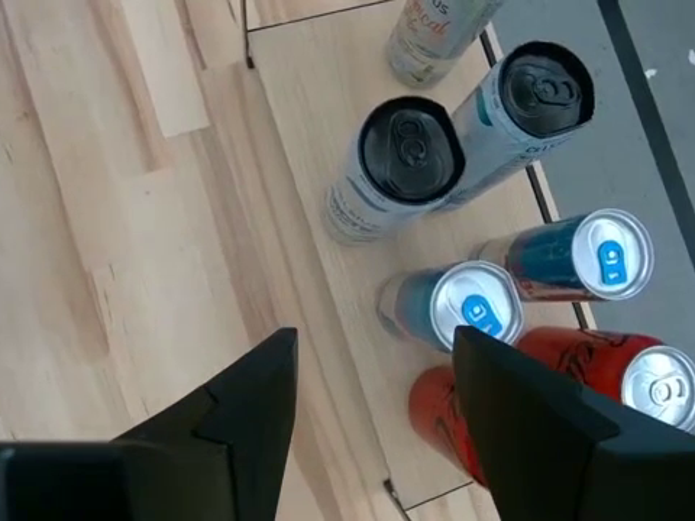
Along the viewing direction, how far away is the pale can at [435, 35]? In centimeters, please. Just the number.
33.5
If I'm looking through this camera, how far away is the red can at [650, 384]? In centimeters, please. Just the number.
27.7
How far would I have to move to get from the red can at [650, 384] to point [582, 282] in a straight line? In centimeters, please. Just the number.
7.7
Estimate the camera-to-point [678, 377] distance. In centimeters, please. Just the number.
28.0
